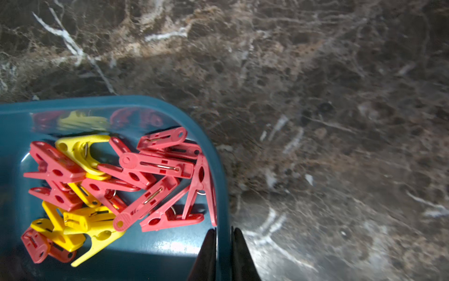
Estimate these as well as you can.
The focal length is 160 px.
### right or left: where does the red clothespin seen at (201,180) have to go to get to the yellow clothespin seen at (52,226)?
left

### Would the gripper's fingertips be past the red clothespin seen at (201,180) after a 3 in push forward?
Yes.

### is the yellow clothespin seen at (52,226) down or up from the red clothespin seen at (201,180) in the photo? one word answer
down

